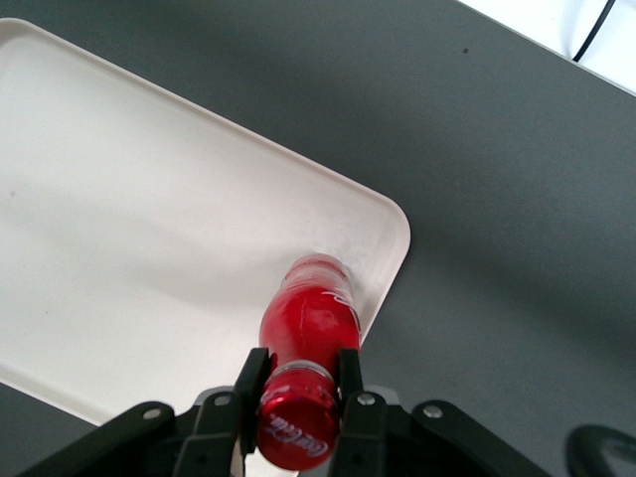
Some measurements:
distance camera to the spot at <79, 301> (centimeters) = 31.3
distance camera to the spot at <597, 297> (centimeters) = 32.6
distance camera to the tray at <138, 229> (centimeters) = 31.3
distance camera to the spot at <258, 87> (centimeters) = 31.4
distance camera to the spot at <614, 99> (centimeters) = 32.2
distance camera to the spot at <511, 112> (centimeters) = 32.0
